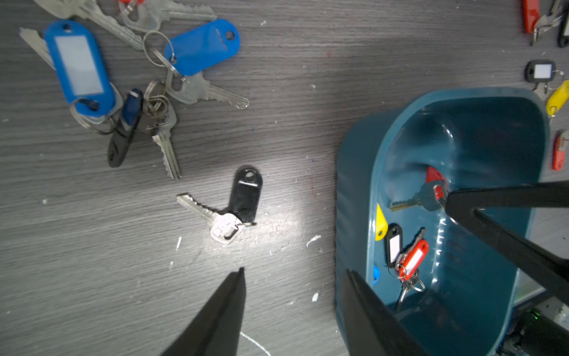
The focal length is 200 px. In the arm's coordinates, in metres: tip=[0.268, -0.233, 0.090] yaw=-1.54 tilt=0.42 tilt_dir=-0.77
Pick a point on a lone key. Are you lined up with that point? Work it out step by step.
Lone key: pixel (222, 226)
Spot straight below the gripper: (260, 219)
Error right in the picture ≈ -0.031 m
Error up in the picture ≈ 0.000 m
Picture right, in the arm's axes = (cos(yaw), sin(yaw)) = (cos(-1.54), sin(-1.54)) = (0.031, -1.000)
Picture up, in the arm's axes = (-sin(yaw), cos(yaw)) = (1.000, 0.031)
Move = error right × picture right + error up × picture up = -0.031 × (0.031, -1.000) + 0.000 × (1.000, 0.031) = (-0.001, 0.031) m
Goal = tip + move = (0.268, -0.233) + (-0.001, 0.031) = (0.267, -0.202) m
Length of the move = √((-0.001)² + 0.031²) = 0.031 m
Lined up (within 0.02 m)? 0.031 ≥ 0.02, so no
